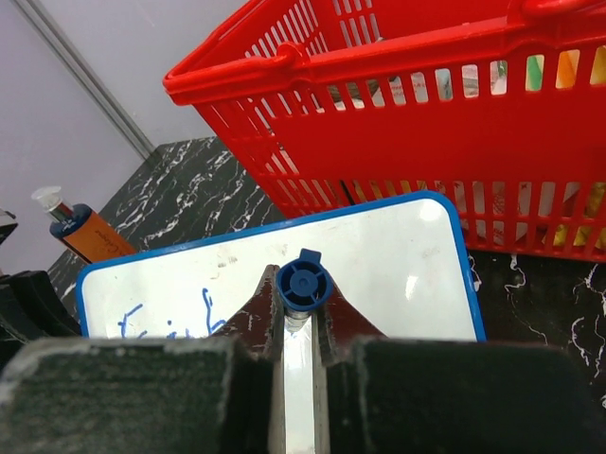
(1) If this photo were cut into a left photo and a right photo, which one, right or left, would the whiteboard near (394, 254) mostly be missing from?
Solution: left
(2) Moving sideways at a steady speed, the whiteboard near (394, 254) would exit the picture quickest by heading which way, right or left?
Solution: right
